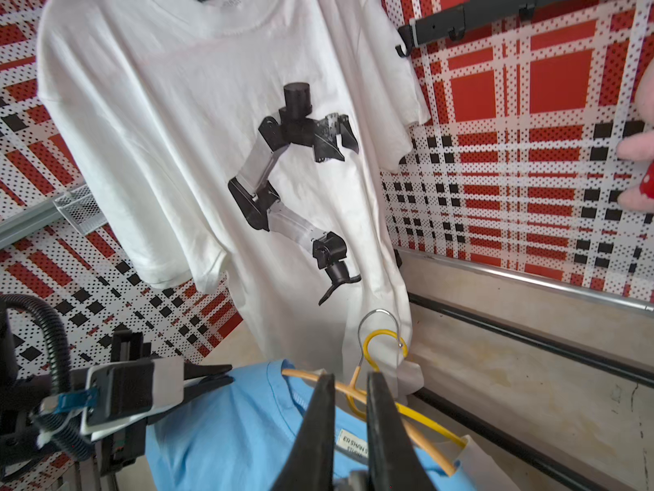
[request] Depth-wise, which is further back, the spot at column 437, row 251 or the spot at column 133, row 346?
[reply] spot at column 437, row 251
[request] Which lies at the greater depth: the spot at column 281, row 221 or the spot at column 277, row 52?
[reply] spot at column 281, row 221
[request] The spot at column 610, row 199 — depth? Answer in cm. Just the number.
[reply] 39.4
[request] Tell me if the spot at column 241, row 343 is nearer to the camera than 48 cm.
[reply] No.
[request] Straight-line distance, the spot at column 281, row 221 to the spot at column 277, row 52? Answer in cm. Just the number.
[reply] 20.3
[request] Distance, the spot at column 133, row 346 to the spot at column 437, row 251? Answer in cm. Just the number.
[reply] 66.2
[request] Estimate the real-world distance between the spot at column 610, row 199 and the spot at column 241, row 343. Answer in cm. Just the number.
[reply] 79.0
